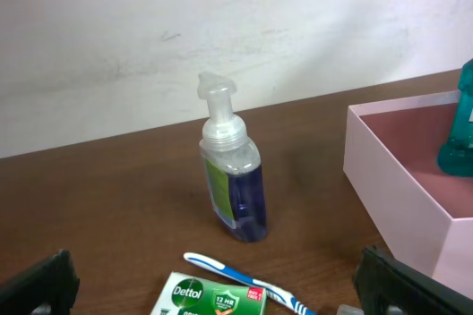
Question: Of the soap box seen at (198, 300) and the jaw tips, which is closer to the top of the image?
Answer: the jaw tips

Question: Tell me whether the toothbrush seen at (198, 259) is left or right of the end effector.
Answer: left

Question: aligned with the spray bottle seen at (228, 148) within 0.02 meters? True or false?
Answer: false

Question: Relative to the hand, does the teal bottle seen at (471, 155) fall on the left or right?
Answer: right

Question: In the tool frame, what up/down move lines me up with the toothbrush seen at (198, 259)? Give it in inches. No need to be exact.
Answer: 6 inches down

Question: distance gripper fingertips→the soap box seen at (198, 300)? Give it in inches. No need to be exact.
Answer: 6 inches

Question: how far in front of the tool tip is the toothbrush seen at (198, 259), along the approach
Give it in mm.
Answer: 151 millimeters

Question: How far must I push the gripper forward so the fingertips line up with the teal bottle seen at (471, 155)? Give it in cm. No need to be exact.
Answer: 22 centimeters

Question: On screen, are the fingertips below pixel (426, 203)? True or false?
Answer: true

